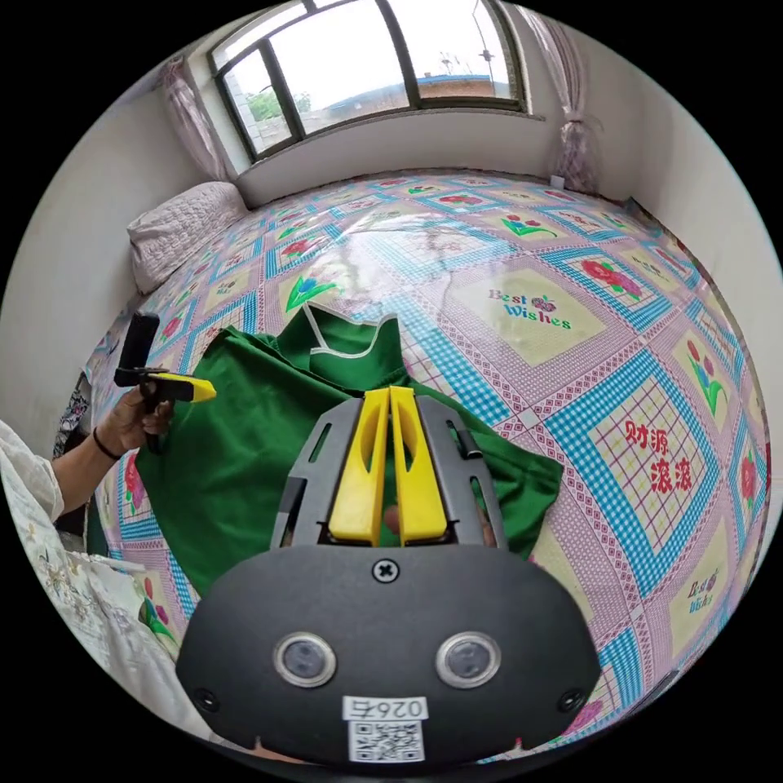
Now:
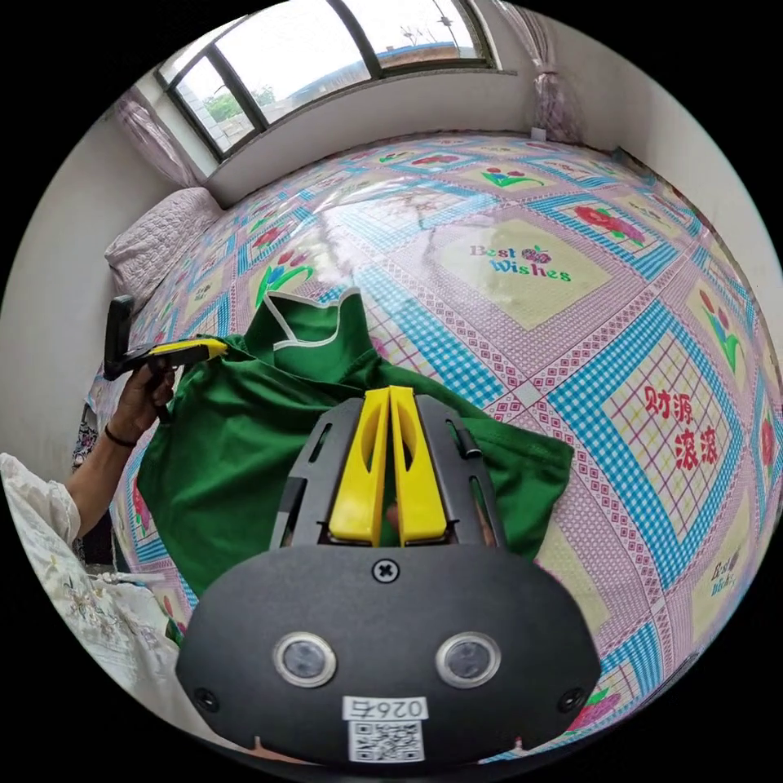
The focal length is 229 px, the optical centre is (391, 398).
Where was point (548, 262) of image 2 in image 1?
[553, 310]
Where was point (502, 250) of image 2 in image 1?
[515, 297]
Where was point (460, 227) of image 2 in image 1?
[480, 270]
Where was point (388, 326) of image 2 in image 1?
[415, 350]
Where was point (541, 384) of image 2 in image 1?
[540, 411]
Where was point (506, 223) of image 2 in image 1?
[521, 271]
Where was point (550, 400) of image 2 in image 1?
[547, 425]
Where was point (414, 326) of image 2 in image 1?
[438, 353]
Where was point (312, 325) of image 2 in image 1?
[345, 337]
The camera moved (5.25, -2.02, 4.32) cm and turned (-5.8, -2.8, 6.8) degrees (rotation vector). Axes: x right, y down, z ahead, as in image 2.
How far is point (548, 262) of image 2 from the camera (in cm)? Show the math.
In image 1: (553, 310)
Lens distortion: too large to triangulate
Depth ≈ 29.9 cm
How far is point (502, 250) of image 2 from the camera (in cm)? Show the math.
In image 1: (515, 297)
Lens distortion: too large to triangulate
Depth ≈ 33.2 cm
